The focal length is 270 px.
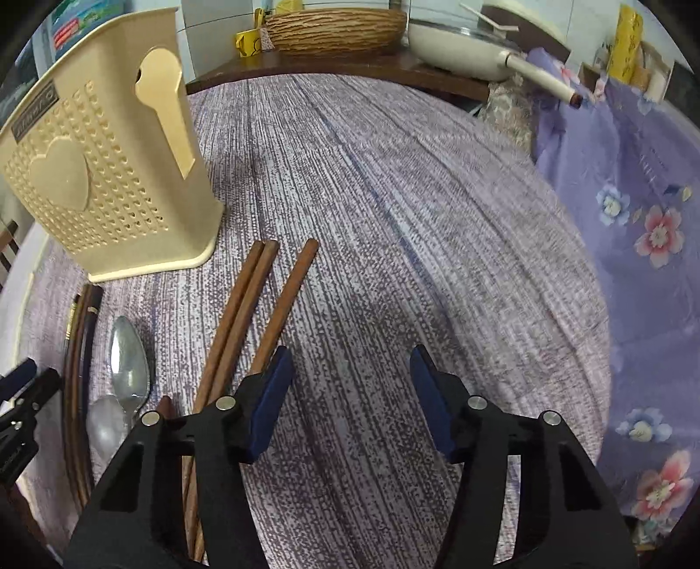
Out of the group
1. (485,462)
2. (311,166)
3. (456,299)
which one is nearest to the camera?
(485,462)

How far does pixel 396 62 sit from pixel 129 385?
71.9 cm

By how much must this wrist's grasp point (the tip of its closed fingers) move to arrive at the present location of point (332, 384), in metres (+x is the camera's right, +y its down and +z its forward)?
(-0.010, 0.012, -0.007)

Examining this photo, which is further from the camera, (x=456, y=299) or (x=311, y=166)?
(x=311, y=166)

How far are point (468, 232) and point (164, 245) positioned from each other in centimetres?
20.3

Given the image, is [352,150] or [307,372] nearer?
[307,372]

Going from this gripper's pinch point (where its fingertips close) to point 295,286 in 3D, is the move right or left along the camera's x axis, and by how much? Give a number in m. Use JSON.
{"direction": "left", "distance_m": 0.032}

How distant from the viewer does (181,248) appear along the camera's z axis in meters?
0.14

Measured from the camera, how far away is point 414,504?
8.9cm

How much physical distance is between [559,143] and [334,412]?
0.63 metres

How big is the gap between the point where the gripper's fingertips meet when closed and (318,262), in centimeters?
6.0

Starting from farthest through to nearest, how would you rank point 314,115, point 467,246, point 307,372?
1. point 314,115
2. point 467,246
3. point 307,372

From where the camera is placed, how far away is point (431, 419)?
3.28 inches

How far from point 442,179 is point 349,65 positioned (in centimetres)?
46.5

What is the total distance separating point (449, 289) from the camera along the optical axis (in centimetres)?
14.9

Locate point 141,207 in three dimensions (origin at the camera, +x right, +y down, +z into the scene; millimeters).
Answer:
(-114, -41, 109)

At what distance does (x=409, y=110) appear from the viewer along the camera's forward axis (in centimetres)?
28.8

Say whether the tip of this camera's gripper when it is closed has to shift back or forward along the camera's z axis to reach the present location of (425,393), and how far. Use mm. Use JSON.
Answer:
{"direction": "back", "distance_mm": 34}

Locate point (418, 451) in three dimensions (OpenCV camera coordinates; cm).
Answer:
(3.1, 7.8, 10.4)

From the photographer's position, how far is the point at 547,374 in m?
0.12

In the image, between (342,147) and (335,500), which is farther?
(342,147)

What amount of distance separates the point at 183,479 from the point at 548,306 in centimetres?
23.4

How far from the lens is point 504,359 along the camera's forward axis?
12.7cm

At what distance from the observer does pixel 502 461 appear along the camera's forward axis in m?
0.05

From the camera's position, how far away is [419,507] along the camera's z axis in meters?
0.09

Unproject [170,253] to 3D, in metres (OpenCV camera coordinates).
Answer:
(-0.116, -0.019, 0.145)

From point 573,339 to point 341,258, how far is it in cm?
16.5
